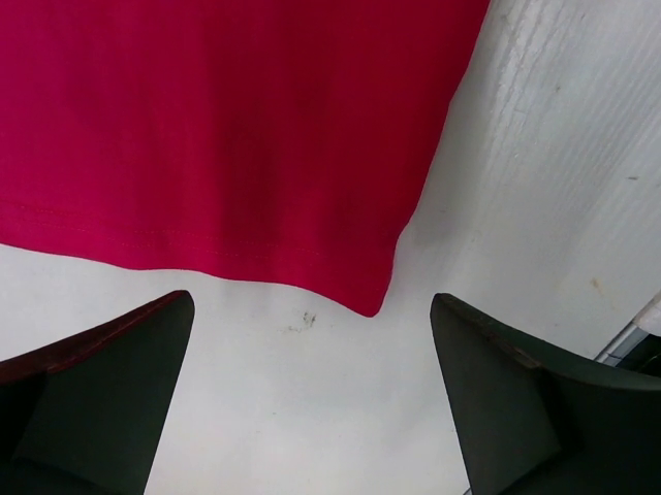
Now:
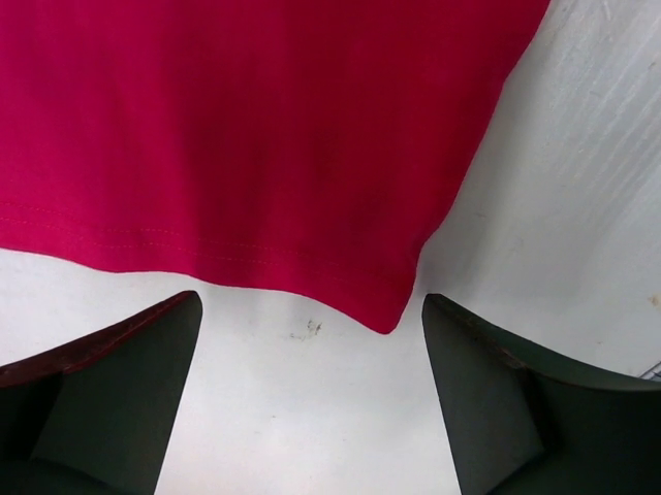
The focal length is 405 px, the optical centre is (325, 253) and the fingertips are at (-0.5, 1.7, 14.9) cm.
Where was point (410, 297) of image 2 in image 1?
[390, 282]
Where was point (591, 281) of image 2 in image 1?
[540, 267]
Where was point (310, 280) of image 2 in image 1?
[309, 272]
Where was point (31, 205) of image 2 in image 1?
[68, 212]
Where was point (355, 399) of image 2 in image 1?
[350, 393]
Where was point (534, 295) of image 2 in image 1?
[495, 281]
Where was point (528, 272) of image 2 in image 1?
[487, 260]
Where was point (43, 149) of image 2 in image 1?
[85, 163]
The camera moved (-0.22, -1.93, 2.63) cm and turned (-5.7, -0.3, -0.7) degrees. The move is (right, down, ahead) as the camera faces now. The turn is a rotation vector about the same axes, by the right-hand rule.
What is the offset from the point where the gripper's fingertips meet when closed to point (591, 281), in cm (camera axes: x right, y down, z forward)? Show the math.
Same point in image 1: (540, 267)
Lens distortion: small
With the camera's turn undone = (540, 267) rotated by (5.7, 0.3, 0.7) degrees = (543, 229)
Shift in y = 229 − 281 = -52 px
Pixels from centre = 229 − 253 = -24 px
Depth = (focal length × move down − pixels from centre × move ahead) ÷ shift = (405 × (-1.93) − (-24) × 2.63) ÷ (-52) = (-781.65 − (-63.12)) ÷ (-52) = -718.53 ÷ (-52) = 13.8 cm
Right of the camera = (x − centre x) × depth ÷ focal length = (591 − 325) × 13.8 ÷ 405 = 9.1 cm
Down from the camera = (y − centre y) × depth ÷ focal length = (281 − 253) × 13.8 ÷ 405 = 1.0 cm
Offset = (right, down, depth) − fingertips = (9.1, 1.0, 13.8) − (-0.5, 1.7, 14.9) = (9.6, -0.7, -1.1) cm
Between the fingers? no
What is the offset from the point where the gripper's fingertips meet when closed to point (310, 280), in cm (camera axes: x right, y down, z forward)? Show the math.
Same point in image 1: (309, 272)
Lens distortion: small
With the camera's turn undone = (309, 272) rotated by (5.7, 0.3, 0.7) degrees = (311, 231)
Shift in y = 231 − 280 = -49 px
Pixels from centre = 231 − 253 = -22 px
Depth = (focal length × move down − pixels from centre × move ahead) ÷ shift = (405 × (-1.93) − (-22) × 2.63) ÷ (-49) = (-781.65 − (-57.86)) ÷ (-49) = -723.79 ÷ (-49) = 14.8 cm
Right of the camera = (x − centre x) × depth ÷ focal length = (310 − 325) × 14.8 ÷ 405 = -0.5 cm
Down from the camera = (y − centre y) × depth ÷ focal length = (280 − 253) × 14.8 ÷ 405 = 1.0 cm
Offset = (right, down, depth) − fingertips = (-0.5, 1.0, 14.8) − (-0.5, 1.7, 14.9) = (0.0, -0.7, -0.1) cm
Between the fingers? yes
